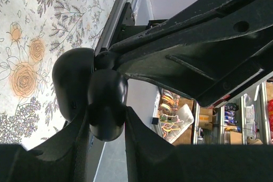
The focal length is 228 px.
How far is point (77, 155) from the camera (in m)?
0.080
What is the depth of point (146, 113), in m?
0.818
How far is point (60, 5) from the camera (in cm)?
32.3
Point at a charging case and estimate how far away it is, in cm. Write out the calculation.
Position in the image: (106, 101)
Edges: (87, 103), (125, 107)
Span in pixels = √((125 - 87)² + (107 - 103)²) = 38 px
True span ≈ 2.2 cm
Depth = focal length · true span / span in pixels = 228 · 2.2 / 38 = 13.2 cm
